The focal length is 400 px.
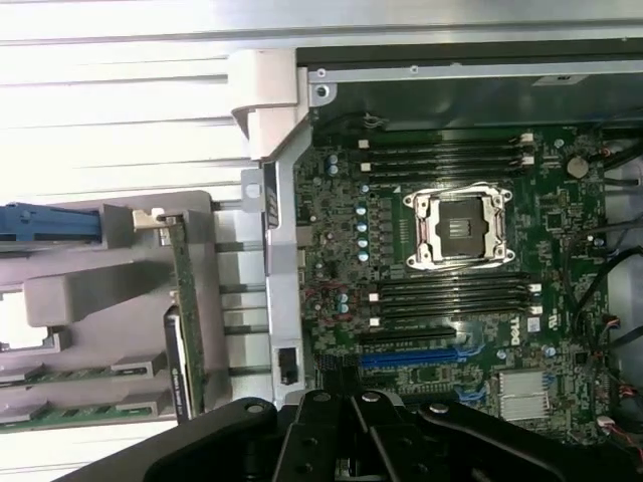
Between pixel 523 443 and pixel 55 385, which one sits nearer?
pixel 523 443

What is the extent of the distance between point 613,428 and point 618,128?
283 millimetres

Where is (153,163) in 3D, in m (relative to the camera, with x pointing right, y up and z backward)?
(-0.158, 0.078, -0.371)

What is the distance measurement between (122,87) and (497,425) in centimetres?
40.6

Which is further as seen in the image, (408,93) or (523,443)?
(408,93)

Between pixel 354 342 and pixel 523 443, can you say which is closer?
pixel 523 443

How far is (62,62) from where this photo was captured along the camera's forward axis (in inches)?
14.39

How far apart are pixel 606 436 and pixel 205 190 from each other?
450 mm

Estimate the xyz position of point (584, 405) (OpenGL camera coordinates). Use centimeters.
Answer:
(25.2, -15.3, -37.5)

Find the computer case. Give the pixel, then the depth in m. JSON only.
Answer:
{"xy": [281, 261], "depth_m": 0.215}

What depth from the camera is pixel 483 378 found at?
1.214 ft

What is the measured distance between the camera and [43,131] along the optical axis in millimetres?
366

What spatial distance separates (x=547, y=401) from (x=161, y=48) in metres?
0.491

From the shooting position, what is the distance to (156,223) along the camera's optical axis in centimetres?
25.1

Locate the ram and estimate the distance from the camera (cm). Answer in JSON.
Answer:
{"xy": [185, 300], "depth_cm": 30.7}

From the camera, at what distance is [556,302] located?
369 mm

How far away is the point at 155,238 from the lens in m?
0.366

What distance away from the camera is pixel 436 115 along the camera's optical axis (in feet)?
1.080

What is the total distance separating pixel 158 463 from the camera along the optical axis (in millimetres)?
77
